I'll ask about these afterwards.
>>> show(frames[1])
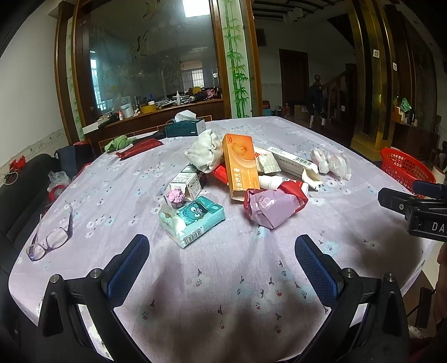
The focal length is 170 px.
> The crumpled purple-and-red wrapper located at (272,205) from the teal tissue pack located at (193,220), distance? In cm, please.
Approximately 10.0 cm.
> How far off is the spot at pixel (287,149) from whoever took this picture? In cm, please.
Approximately 43.5 cm.
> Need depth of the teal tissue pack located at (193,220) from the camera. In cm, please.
Approximately 21.4 cm.
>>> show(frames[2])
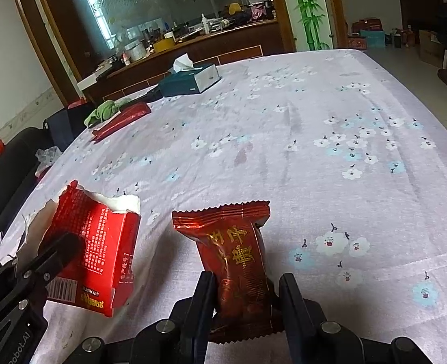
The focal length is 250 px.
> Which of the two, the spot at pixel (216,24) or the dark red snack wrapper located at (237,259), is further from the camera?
The spot at pixel (216,24).
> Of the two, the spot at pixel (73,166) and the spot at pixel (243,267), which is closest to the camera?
The spot at pixel (243,267).
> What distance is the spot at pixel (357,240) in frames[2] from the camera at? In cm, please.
Approximately 17.6 cm.
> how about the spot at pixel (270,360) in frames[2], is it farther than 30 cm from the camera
Nope.
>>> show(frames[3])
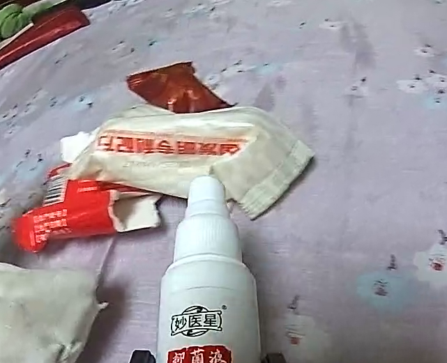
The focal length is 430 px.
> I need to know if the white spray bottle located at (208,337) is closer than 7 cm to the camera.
Nope.
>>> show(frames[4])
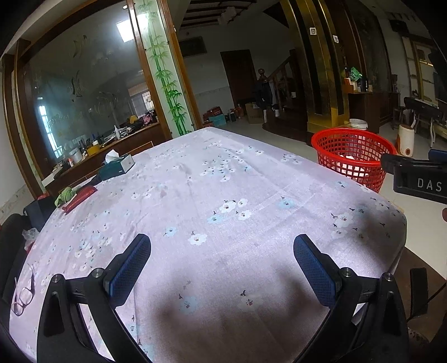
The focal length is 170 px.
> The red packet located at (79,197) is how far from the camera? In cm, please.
Approximately 48.3 cm.
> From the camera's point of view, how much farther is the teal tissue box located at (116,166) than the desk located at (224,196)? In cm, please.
Approximately 27.6 cm.
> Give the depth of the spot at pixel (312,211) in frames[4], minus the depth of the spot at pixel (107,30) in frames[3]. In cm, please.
-30.7 cm.
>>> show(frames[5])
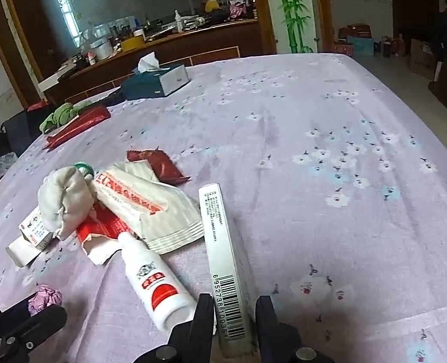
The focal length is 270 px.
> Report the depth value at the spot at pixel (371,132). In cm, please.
Approximately 28.8 cm.
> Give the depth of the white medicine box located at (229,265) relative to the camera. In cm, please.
Approximately 12.1 cm.
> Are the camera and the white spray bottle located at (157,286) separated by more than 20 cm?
Nope.
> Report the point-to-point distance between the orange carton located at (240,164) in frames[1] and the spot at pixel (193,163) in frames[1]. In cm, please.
Approximately 7.4 cm.
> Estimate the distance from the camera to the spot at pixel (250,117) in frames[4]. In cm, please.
Approximately 367.9 cm.
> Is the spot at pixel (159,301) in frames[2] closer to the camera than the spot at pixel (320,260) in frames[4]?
Nope.
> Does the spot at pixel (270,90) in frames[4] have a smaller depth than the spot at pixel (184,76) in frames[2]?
Nope.
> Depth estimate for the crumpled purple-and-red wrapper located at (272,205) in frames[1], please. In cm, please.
Approximately 18.5 cm.
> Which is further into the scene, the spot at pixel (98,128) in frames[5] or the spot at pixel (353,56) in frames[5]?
The spot at pixel (353,56) in frames[5].
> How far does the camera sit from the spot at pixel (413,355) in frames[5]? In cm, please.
Approximately 9.8 cm.
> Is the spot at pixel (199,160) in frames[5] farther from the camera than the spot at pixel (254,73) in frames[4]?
Nope.
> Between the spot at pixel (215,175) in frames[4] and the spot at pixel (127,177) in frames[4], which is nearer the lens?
The spot at pixel (215,175) in frames[4].
